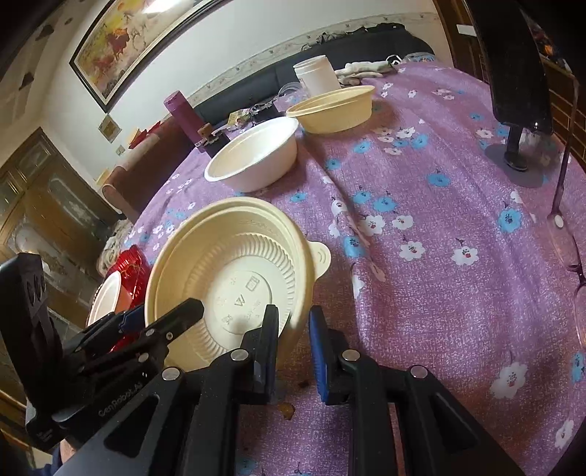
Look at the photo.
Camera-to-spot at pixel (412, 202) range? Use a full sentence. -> The distance between the lens and the spot at pixel (412, 202) is 17.8 cm.
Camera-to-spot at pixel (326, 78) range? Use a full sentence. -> The distance between the lens and the spot at pixel (326, 78) is 38.1 cm.
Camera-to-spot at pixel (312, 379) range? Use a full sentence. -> The distance between the lens and the spot at pixel (312, 379) is 13.2 cm.
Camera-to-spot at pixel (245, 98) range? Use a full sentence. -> The distance between the lens and the spot at pixel (245, 98) is 129.0 cm.
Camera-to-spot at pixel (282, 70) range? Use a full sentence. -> The distance between the lens and the spot at pixel (282, 70) is 111.9 cm.
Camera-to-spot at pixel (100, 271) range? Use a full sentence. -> The distance between the lens and the spot at pixel (100, 271) is 203.3 cm.
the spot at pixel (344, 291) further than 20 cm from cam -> no
